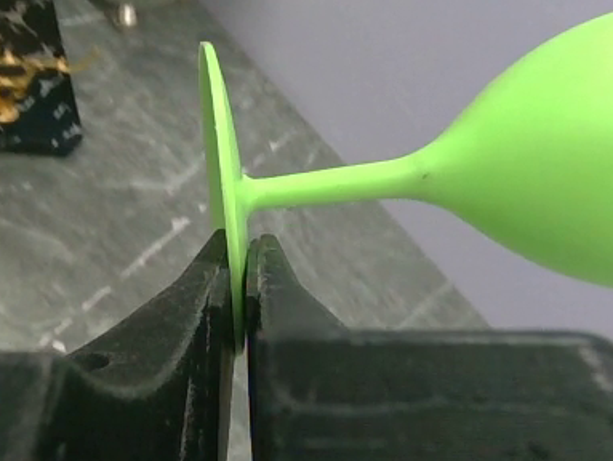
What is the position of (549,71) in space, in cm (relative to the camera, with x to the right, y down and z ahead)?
(6.0, -3.9, 15.6)

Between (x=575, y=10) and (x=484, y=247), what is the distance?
291 millimetres

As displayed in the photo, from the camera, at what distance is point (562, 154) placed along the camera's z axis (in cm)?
14.6

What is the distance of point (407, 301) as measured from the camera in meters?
0.729

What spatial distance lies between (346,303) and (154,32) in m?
0.359

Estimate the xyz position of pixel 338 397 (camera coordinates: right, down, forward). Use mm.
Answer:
(2, 10, 39)

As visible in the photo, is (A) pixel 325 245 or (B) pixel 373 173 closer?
(B) pixel 373 173

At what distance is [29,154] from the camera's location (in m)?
0.485

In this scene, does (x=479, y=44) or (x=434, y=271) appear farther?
(x=434, y=271)

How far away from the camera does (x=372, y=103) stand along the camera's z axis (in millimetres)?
744

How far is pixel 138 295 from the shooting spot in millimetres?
490

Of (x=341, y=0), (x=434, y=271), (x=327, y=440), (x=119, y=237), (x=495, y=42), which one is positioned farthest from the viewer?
(x=434, y=271)

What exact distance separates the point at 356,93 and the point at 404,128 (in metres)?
0.071

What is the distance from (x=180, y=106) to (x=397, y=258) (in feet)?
1.027

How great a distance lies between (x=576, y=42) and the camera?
0.158m

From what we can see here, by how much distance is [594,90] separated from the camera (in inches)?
5.84

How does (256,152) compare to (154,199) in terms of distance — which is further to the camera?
(256,152)

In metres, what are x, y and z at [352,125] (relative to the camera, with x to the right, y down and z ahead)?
(0.056, -0.129, 0.769)

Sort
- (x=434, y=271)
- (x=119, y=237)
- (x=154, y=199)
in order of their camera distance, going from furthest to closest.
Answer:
1. (x=434, y=271)
2. (x=154, y=199)
3. (x=119, y=237)

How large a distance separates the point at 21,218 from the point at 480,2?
0.489 meters

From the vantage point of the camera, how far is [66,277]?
18.01 inches

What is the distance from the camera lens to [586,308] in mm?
759

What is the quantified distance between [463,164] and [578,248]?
0.034 m
